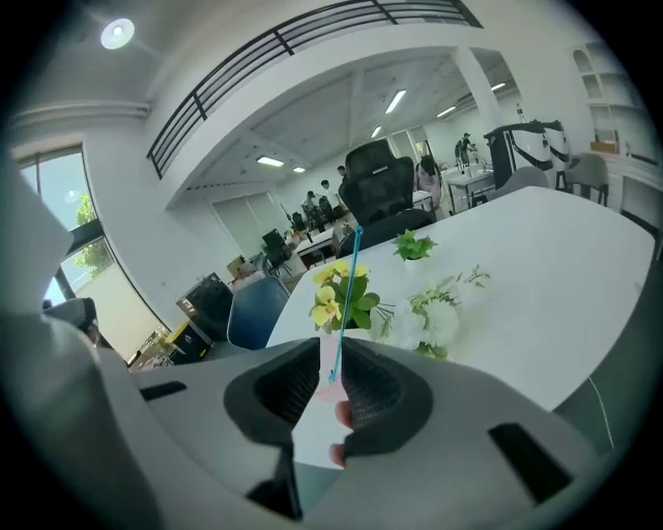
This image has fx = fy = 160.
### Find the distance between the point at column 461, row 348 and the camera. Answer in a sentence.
The camera sees the point at column 461, row 348 at a depth of 169 millimeters.

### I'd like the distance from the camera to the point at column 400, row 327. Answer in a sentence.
The point at column 400, row 327 is at a depth of 174 millimeters.

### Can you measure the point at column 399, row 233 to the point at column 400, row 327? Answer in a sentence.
The estimated distance from the point at column 400, row 327 to the point at column 399, row 233 is 448 millimeters.

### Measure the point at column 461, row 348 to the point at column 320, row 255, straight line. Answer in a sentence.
The point at column 461, row 348 and the point at column 320, row 255 sit about 2220 millimeters from each other.

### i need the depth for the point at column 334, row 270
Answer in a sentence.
The camera sees the point at column 334, row 270 at a depth of 246 millimeters.

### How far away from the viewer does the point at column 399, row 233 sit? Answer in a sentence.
The point at column 399, row 233 has a depth from the camera of 545 millimeters.

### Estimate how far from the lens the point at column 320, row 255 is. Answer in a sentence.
The z-distance from the camera to the point at column 320, row 255 is 2348 millimeters.

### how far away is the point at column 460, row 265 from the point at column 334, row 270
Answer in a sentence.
The real-world distance between the point at column 334, row 270 and the point at column 460, row 265 is approximately 294 millimeters.

